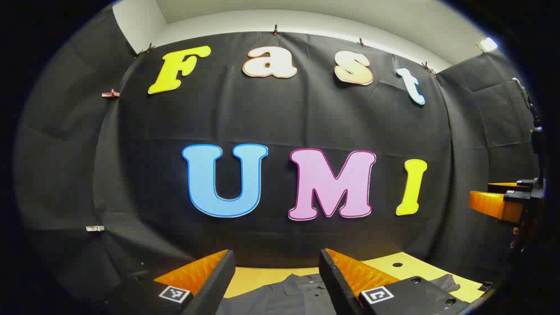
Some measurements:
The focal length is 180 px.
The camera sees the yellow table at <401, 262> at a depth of five hundred seventy-three millimetres.
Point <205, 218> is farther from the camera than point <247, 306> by two hundred seventy-four millimetres.
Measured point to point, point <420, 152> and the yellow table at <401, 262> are six hundred eighteen millimetres apart.
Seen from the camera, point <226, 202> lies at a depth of six hundred thirty-nine millimetres.
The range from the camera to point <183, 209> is six hundred thirty millimetres.
